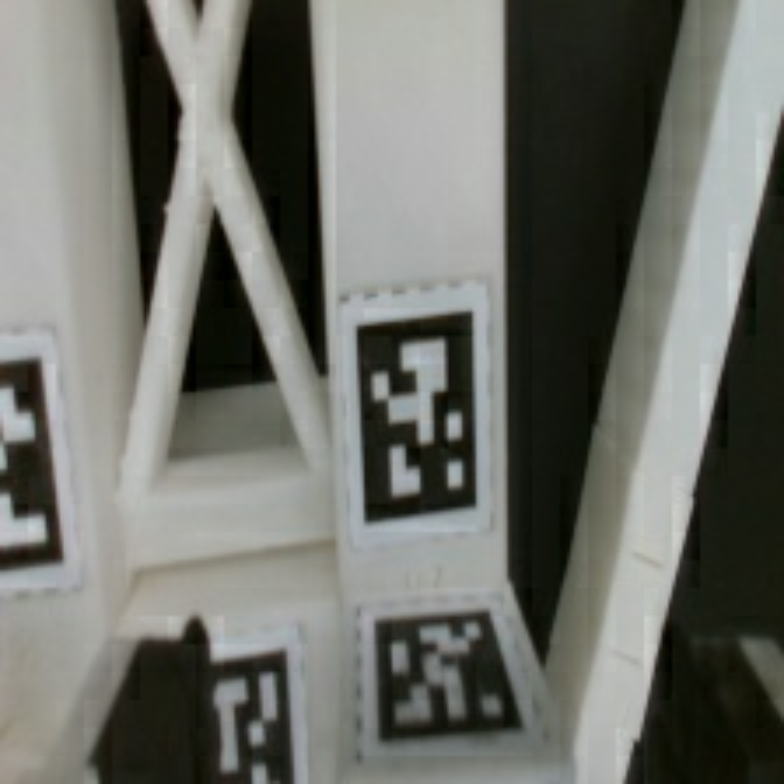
**Teleop here, how wide is the black-and-white square tag at pixel (414, 376) so I can set the jaws? [cm]**
To grasp the black-and-white square tag at pixel (414, 376), the gripper must open about 2.4 cm.

**What's the distance from my viewpoint to the black-and-white square tag at pixel (414, 376)? [cm]**
The picture puts the black-and-white square tag at pixel (414, 376) at a depth of 9.0 cm.

